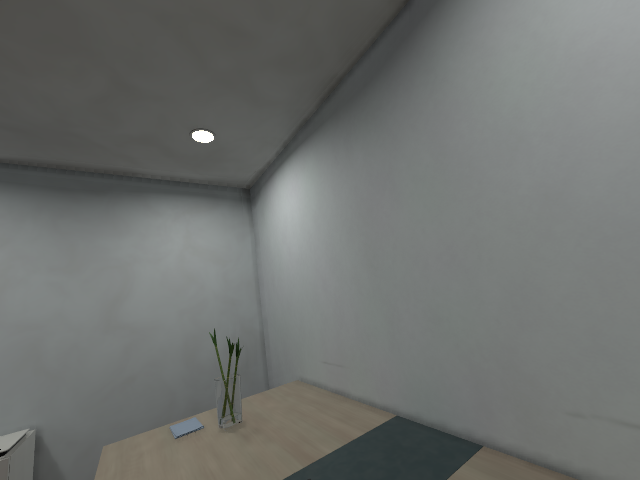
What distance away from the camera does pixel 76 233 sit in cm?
204.8

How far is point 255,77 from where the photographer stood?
1.517 metres

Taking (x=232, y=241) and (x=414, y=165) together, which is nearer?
(x=414, y=165)

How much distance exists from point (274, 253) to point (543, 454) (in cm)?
201.5

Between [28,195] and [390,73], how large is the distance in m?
2.589

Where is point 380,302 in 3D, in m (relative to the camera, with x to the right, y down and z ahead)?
(0.310, 0.320, 1.378)

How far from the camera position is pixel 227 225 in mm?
2708

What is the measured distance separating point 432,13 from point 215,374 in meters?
2.788

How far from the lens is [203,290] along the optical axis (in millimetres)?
2437

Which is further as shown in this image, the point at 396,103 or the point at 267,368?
the point at 267,368

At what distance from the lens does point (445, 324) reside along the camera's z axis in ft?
3.572

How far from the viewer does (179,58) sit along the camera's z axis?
1.339 meters

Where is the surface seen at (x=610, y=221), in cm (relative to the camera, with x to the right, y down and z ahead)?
(76.5, -4.9, 70.9)

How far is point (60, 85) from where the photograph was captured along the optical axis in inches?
54.71

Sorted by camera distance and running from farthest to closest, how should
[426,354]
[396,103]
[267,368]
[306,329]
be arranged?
[267,368] → [306,329] → [396,103] → [426,354]

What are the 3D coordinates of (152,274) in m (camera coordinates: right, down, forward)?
(-1.401, 0.289, 2.252)

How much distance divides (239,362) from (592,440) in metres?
2.335

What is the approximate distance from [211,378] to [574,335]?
2.431 metres

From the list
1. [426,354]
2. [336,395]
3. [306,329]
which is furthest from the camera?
[306,329]

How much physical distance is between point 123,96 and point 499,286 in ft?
6.760

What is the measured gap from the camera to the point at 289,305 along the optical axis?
2.196 meters

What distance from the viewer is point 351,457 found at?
39.84 inches

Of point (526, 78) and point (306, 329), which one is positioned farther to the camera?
point (306, 329)
